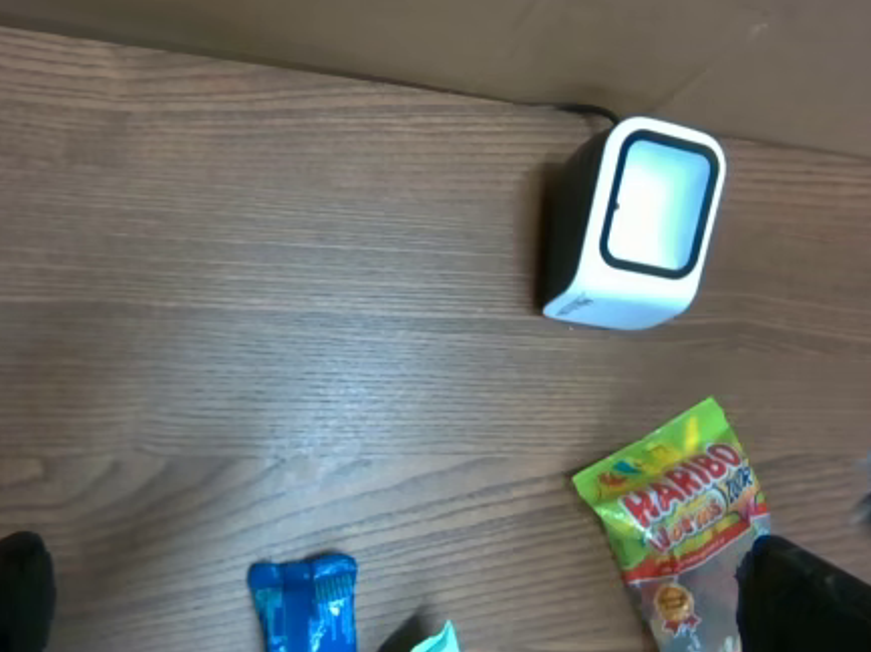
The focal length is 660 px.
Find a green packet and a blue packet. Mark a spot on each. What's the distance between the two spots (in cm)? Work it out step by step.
Green packet: pixel (672, 492), depth ≈ 46.3 cm
Blue packet: pixel (300, 590), depth ≈ 36.7 cm
Difference across the image ≈ 25.4 cm
Depth difference = 46.3 - 36.7 = 9.6 cm
Total distance = sqrt(difference across the image^2 + depth difference^2) = sqrt(25.4^2 + 9.6^2) = 27.2 cm
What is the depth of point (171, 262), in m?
0.40
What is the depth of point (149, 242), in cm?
39.4
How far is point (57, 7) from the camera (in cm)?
38.3
